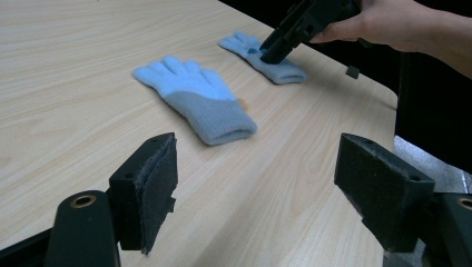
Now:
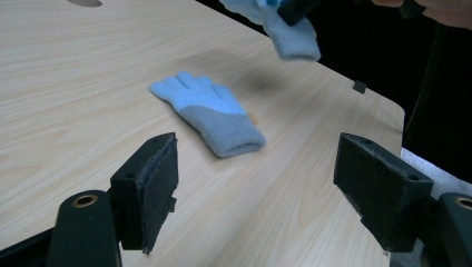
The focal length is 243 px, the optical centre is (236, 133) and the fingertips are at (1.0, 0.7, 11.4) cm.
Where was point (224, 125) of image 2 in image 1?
[213, 111]
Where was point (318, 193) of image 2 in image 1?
[312, 180]
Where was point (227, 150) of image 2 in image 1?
[216, 138]
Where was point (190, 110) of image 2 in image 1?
[177, 96]
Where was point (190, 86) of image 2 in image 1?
[177, 71]
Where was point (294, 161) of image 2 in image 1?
[286, 148]
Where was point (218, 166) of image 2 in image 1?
[207, 154]
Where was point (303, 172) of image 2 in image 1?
[296, 159]
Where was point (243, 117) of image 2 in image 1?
[233, 103]
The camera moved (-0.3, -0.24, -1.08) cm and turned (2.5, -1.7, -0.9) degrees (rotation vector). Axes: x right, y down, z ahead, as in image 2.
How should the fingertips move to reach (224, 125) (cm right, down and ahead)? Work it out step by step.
Same point in image 1: (213, 111)
Lens distortion: small
Corrected for the turn = (213, 111) rotated by (-2.5, 1.7, 0.9) degrees = (221, 121)
Shift in y = 121 - 125 = -4 px, too small to triangulate
Depth by eye: about 22.1 cm
Right of the camera = (x - centre x) * depth / focal length = (224 - 236) * 22.1 / 243 = -1.1 cm
Down from the camera = (y - centre y) * depth / focal length = (125 - 133) * 22.1 / 243 = -0.7 cm
From the fingertips = (right, down, depth) - fingertips = (-1.1, -0.7, 22.1) - (1.0, 0.7, 11.4) = (-2.1, -1.4, 10.7) cm
Between the fingers? no
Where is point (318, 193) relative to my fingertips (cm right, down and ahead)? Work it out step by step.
Same point in image 1: (312, 180)
Lens distortion: small
Corrected for the turn = (312, 180) rotated by (-2.5, 1.7, 0.9) degrees = (320, 193)
Shift in x = 320 - 318 = 2 px, too small to triangulate
Depth by eye: about 21.6 cm
Right of the camera = (x - centre x) * depth / focal length = (318 - 236) * 21.6 / 243 = 7.3 cm
Down from the camera = (y - centre y) * depth / focal length = (193 - 133) * 21.6 / 243 = 5.3 cm
From the fingertips = (right, down, depth) - fingertips = (7.3, 5.3, 21.6) - (1.0, 0.7, 11.4) = (6.3, 4.6, 10.2) cm
Between the fingers? no
